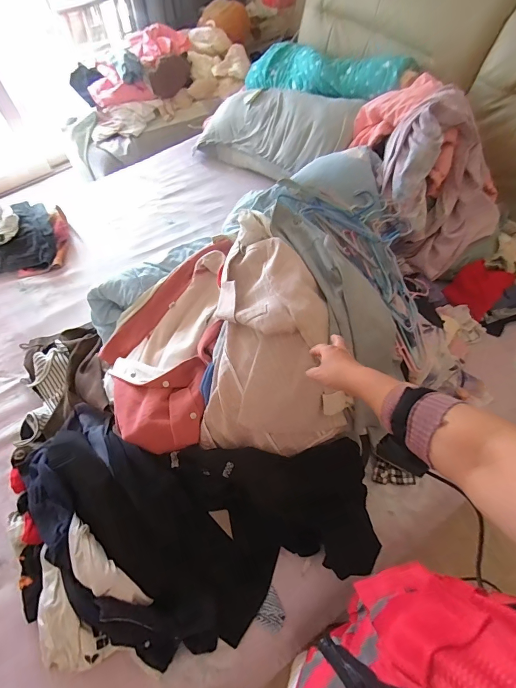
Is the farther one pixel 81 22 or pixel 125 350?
pixel 81 22

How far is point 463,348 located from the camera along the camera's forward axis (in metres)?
1.043

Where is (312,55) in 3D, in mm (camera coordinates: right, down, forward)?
(206, -1074, 1464)

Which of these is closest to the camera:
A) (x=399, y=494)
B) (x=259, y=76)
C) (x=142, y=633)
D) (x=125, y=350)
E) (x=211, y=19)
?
(x=142, y=633)

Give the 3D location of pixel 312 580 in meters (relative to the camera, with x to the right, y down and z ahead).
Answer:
(0.125, 0.541, 0.785)

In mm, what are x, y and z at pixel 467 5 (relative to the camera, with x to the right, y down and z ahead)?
(679, -1086, 1273)

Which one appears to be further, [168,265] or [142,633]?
[168,265]

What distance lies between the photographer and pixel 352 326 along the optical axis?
796mm

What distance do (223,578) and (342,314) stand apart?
2.060 feet

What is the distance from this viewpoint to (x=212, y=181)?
1547 mm

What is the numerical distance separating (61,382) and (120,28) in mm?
2200

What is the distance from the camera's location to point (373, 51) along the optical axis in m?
1.470

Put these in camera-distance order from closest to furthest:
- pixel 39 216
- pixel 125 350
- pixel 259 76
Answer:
1. pixel 125 350
2. pixel 39 216
3. pixel 259 76

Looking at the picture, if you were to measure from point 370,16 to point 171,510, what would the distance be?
1.783 meters

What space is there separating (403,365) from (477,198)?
56.0 cm

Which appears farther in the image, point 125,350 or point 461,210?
point 461,210

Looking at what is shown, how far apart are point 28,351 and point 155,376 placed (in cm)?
51.4

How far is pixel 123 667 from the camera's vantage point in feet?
2.251

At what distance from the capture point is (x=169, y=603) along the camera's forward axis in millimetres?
721

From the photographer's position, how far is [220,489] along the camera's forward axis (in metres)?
0.809

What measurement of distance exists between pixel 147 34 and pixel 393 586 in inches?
94.51

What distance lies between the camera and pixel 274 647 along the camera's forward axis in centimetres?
72.9

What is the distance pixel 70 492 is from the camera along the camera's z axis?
78.8cm
